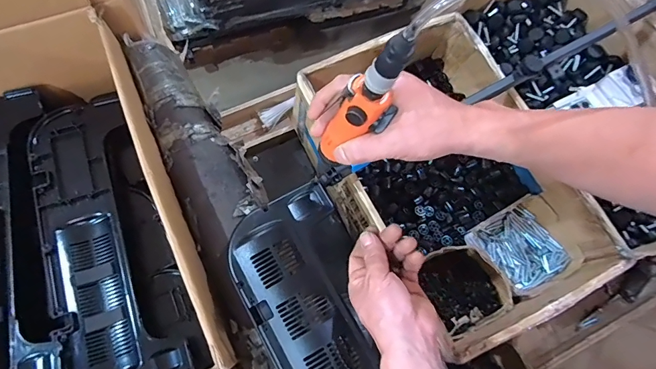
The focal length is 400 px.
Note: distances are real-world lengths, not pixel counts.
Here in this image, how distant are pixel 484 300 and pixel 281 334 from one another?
40.4cm

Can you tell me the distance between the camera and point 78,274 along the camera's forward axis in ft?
1.89

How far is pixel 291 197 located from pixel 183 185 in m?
0.18

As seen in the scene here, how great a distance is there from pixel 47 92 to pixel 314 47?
1214 mm

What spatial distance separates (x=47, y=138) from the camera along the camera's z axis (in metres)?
0.64

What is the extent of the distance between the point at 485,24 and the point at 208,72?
3.683 feet

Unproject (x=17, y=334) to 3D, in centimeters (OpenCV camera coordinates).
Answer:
(-43.4, 21.0, 52.1)

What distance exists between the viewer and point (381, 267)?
46.3 cm

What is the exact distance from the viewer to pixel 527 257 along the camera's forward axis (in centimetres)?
77.0

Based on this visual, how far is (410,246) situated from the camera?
1.594ft

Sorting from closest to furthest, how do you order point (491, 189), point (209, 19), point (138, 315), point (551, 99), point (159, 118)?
point (138, 315) < point (159, 118) < point (491, 189) < point (551, 99) < point (209, 19)

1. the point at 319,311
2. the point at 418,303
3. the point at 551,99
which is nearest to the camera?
the point at 418,303

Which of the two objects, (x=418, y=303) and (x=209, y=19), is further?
(x=209, y=19)

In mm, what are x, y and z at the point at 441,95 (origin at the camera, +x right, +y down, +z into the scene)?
(105, -83, 385)

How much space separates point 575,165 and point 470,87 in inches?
18.55

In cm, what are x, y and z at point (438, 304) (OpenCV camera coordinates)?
(19.5, 21.5, 72.7)

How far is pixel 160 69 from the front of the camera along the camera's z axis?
647 millimetres

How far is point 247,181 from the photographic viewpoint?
61.1 centimetres

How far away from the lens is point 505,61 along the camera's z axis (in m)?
0.88

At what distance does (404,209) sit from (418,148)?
417 millimetres

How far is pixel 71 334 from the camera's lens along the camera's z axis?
54.3 centimetres

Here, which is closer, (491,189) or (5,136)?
(5,136)

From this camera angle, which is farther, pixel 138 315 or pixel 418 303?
pixel 138 315
